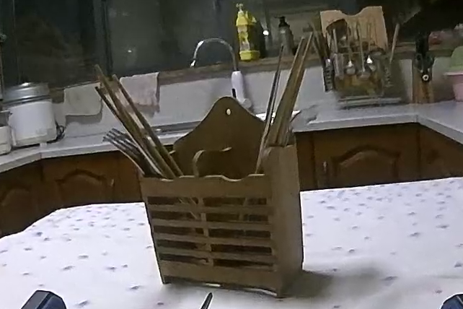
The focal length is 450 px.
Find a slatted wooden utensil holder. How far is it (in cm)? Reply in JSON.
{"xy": [231, 232], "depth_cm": 40.7}
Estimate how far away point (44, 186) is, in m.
1.647
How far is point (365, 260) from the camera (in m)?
0.444
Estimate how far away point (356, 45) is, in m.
1.706
